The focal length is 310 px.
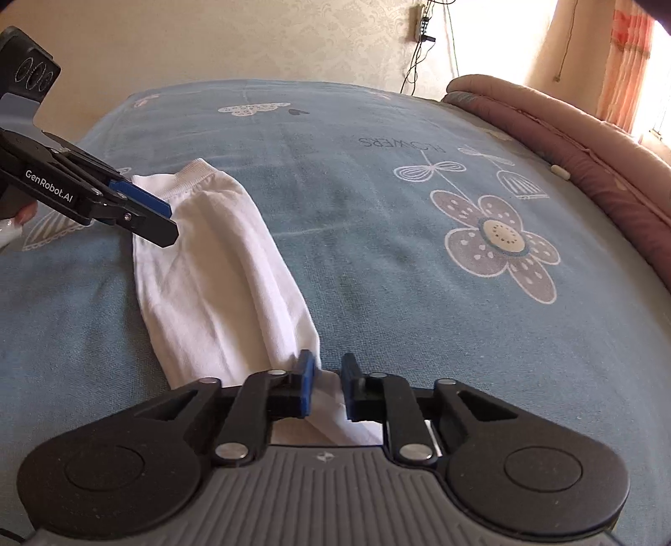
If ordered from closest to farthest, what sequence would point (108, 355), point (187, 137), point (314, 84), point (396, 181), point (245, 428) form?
point (245, 428) → point (108, 355) → point (396, 181) → point (187, 137) → point (314, 84)

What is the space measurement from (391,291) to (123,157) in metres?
0.380

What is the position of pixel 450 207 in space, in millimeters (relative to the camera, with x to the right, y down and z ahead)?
(134, -85, 308)

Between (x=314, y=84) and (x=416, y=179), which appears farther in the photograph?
(x=314, y=84)

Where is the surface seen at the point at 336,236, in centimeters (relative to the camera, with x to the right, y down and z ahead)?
(0.9, -4.0, 24.5)

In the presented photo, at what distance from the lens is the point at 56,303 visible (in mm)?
167

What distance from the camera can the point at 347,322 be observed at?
188 millimetres

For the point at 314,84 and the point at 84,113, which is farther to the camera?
the point at 84,113

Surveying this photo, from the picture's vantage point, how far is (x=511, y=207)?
1.113ft

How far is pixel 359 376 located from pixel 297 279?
114 mm

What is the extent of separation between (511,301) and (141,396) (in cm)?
26.5

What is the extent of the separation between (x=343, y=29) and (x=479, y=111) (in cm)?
76.7

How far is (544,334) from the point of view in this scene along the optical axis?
0.656 ft

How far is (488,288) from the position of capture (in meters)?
0.228

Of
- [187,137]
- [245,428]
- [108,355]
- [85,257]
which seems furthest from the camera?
[187,137]

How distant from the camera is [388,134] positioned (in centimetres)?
44.4

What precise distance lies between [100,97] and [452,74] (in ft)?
5.678

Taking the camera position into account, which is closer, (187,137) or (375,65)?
(187,137)

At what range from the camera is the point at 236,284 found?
17.5 centimetres

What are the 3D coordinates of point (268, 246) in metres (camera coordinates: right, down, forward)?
(-0.035, -0.025, 0.189)

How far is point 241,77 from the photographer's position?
3.604 ft

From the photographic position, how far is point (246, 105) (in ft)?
1.636

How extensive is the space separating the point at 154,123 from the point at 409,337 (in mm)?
524
